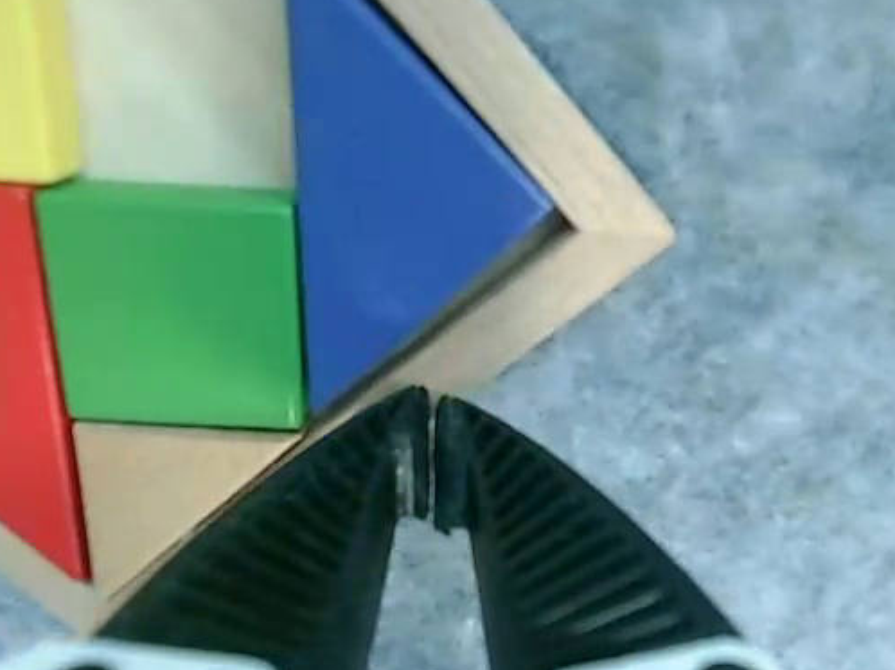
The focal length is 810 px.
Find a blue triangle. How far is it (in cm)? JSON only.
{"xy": [398, 191], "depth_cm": 10.8}
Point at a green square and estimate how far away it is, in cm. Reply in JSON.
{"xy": [171, 302], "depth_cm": 11.4}
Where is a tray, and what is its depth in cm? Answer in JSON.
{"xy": [471, 54], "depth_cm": 10.3}
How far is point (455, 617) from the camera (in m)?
0.146
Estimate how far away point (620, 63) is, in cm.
11.0
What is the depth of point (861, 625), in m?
0.144
